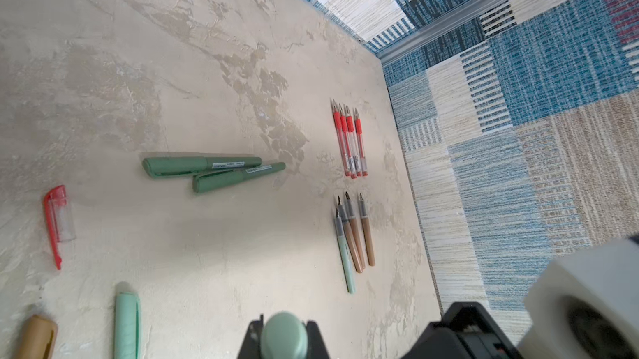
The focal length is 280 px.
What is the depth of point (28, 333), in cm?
16.3
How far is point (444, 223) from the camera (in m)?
0.76
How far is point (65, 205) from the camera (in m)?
0.19
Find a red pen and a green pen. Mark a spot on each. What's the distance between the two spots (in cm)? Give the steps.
Red pen: at (359, 130), depth: about 57.7 cm
Green pen: at (337, 219), depth: about 44.3 cm
Gap across the image: about 17.2 cm
Depth gap = 57.7 - 44.3 = 13.4 cm
Distance = sqrt(gap across the image^2 + depth gap^2) = sqrt(17.2^2 + 13.4^2) = 21.8 cm
